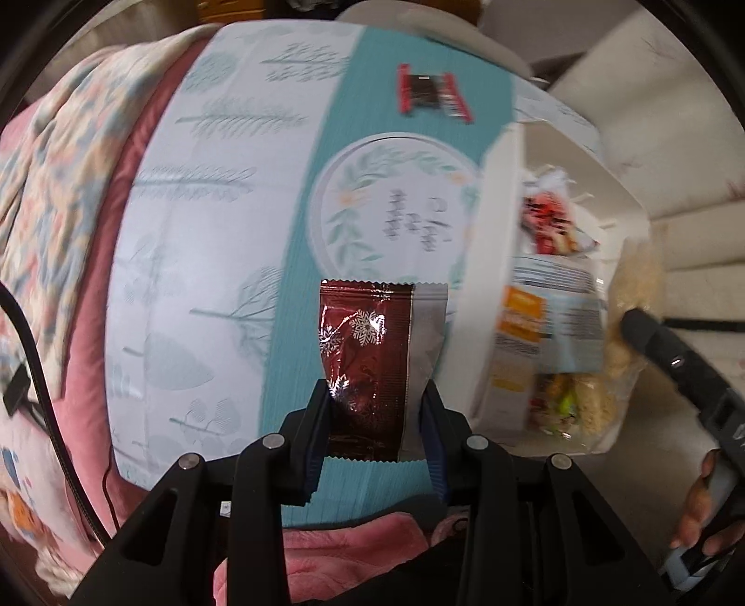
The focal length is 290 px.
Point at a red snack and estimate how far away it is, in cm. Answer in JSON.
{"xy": [368, 322], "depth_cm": 10.1}
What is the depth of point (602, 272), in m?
0.311
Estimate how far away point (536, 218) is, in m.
0.248
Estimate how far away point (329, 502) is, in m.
0.264
